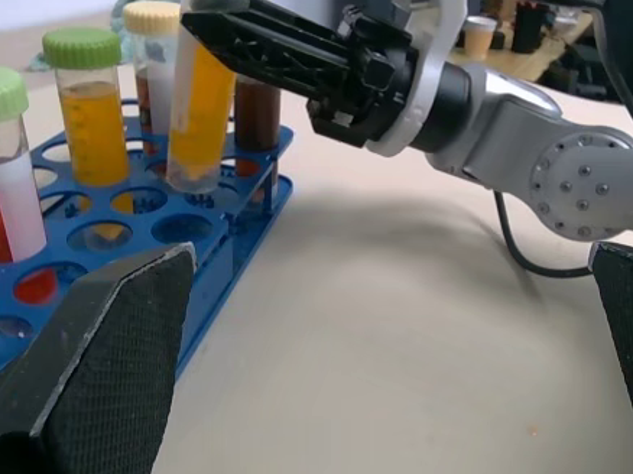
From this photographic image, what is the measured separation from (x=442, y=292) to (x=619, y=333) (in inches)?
8.52

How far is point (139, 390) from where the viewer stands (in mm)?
79

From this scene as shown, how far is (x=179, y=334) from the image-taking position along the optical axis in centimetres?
9.7

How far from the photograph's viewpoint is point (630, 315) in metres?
0.087

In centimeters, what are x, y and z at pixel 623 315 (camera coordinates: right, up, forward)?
(4.9, -1.3, 8.9)

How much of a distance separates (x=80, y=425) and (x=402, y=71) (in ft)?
0.764

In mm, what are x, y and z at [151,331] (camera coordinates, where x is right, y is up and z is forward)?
(-24, -14, 83)

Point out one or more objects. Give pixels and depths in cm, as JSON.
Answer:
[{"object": "dark brown tube", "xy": [257, 113], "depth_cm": 33.2}]

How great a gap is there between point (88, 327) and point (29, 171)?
19.0cm

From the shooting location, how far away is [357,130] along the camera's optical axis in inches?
11.08

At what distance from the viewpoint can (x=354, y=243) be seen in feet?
1.122

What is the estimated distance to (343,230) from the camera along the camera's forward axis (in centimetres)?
35.4

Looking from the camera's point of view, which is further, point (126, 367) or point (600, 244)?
point (600, 244)

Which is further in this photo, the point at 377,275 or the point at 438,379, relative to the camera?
the point at 377,275

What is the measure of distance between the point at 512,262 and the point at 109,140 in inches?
9.19

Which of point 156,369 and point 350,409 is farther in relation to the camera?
point 350,409

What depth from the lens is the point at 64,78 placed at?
267 millimetres

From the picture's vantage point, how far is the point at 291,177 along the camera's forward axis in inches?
16.13
